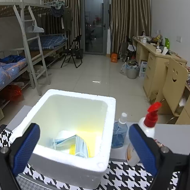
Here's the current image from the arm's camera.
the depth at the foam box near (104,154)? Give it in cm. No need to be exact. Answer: 16 cm
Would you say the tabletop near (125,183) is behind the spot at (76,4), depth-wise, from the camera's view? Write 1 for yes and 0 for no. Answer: 0
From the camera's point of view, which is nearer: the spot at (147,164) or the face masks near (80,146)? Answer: the spot at (147,164)
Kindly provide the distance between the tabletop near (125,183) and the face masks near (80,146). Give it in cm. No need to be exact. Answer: 16 cm
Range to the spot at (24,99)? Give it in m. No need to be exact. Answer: 1.68 m
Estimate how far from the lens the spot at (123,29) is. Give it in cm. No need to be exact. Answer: 303 cm
